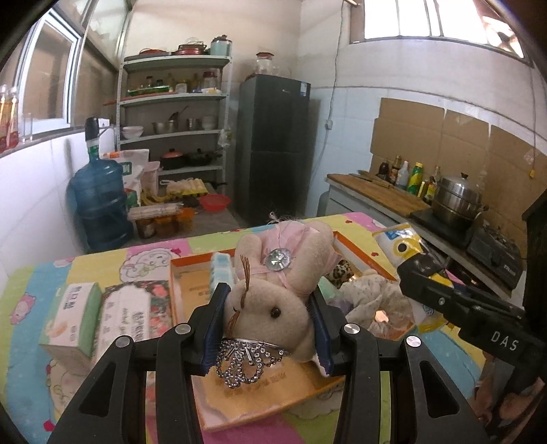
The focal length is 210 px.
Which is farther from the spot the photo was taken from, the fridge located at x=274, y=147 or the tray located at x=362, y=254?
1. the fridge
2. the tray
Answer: 1
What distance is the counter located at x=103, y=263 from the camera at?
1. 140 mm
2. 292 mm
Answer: 2
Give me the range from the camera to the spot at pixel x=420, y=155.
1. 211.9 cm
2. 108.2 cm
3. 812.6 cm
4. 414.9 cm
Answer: 2
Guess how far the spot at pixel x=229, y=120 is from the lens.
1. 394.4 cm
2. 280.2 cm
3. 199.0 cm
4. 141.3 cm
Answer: 3
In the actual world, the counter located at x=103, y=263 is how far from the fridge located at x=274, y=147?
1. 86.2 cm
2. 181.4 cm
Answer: 2
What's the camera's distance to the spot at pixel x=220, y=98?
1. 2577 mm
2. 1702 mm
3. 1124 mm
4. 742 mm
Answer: 2
